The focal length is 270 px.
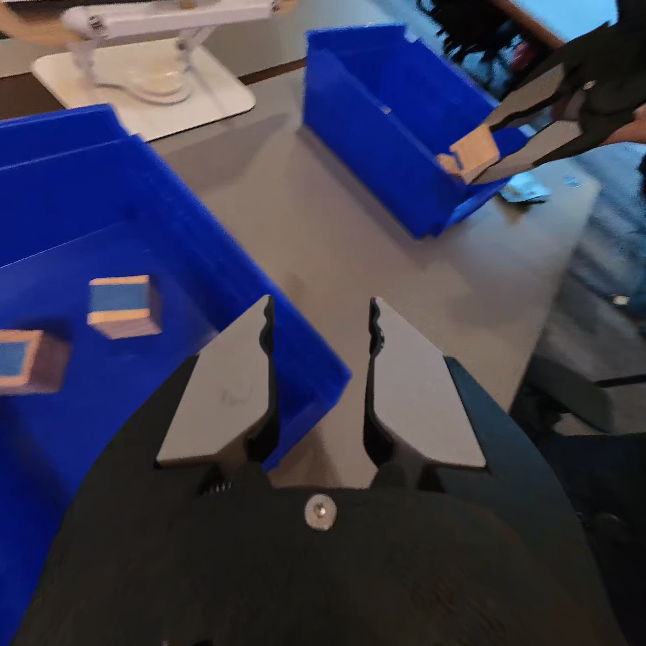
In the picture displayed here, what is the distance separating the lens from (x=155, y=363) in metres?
0.244

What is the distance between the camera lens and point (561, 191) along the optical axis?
56.3cm

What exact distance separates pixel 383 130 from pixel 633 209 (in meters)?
3.374

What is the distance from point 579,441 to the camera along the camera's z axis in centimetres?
44.7

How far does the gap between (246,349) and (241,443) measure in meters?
0.036

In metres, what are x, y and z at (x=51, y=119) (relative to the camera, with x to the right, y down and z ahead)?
(-0.195, -0.147, 0.195)

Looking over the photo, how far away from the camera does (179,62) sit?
392mm

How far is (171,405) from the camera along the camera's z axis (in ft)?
0.245

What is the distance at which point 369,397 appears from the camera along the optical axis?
78 mm

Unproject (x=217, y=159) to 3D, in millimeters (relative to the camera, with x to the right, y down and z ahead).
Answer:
(-138, -213, 352)

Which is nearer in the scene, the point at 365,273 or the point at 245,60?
the point at 365,273

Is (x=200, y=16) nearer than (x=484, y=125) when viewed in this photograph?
Yes

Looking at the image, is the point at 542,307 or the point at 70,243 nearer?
the point at 70,243

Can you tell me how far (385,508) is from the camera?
50 mm

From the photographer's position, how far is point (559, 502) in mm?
55

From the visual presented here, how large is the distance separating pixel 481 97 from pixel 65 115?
1.667ft

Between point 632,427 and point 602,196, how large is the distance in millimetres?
1978
